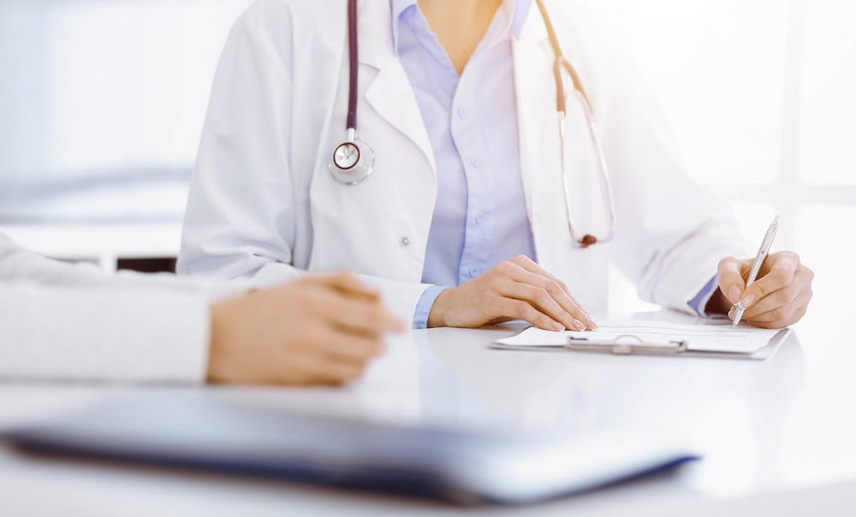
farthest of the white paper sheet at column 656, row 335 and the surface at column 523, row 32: the surface at column 523, row 32
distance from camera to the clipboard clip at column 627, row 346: 120 cm
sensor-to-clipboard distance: 120 cm
